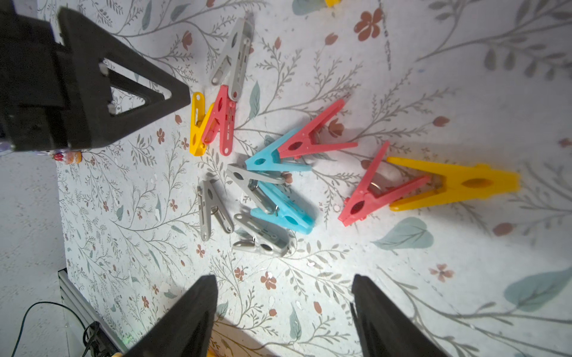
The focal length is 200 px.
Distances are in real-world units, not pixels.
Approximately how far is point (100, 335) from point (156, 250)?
1.021 ft

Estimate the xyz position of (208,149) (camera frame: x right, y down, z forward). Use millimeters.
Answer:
(-77, -24, 206)

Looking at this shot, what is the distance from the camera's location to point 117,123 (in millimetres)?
121

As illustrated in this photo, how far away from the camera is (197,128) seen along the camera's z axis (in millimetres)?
196

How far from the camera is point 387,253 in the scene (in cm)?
13.4

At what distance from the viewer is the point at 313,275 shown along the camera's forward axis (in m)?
0.164

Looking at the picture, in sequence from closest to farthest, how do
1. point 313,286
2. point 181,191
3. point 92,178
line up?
point 313,286, point 181,191, point 92,178

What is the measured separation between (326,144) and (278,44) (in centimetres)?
8.1

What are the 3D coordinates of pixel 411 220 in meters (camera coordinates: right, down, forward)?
(0.080, 0.026, 0.125)

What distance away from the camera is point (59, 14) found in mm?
95

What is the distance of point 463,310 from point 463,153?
86mm

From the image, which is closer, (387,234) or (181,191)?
(387,234)

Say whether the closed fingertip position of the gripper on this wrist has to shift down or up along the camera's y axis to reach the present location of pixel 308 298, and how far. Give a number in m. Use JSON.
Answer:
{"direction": "down", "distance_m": 0.046}

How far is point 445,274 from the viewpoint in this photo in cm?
12.0

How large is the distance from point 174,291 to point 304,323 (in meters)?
0.192

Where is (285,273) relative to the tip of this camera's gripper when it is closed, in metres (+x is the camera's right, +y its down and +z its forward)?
(0.001, 0.031, 0.082)

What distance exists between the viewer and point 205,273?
0.233 metres

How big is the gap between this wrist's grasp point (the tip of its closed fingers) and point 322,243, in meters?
0.068

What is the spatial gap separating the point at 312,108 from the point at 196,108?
120mm

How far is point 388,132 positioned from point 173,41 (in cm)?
22.7

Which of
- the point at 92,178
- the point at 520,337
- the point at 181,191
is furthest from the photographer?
the point at 92,178

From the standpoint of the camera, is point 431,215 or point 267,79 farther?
point 267,79

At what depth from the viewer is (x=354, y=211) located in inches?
5.16

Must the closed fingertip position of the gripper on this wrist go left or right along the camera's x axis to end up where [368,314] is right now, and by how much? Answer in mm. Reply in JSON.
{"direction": "right", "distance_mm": 36}

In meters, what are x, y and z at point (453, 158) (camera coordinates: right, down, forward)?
(0.095, -0.009, 0.111)

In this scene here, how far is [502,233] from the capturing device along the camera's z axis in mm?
106

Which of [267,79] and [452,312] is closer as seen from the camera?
[452,312]
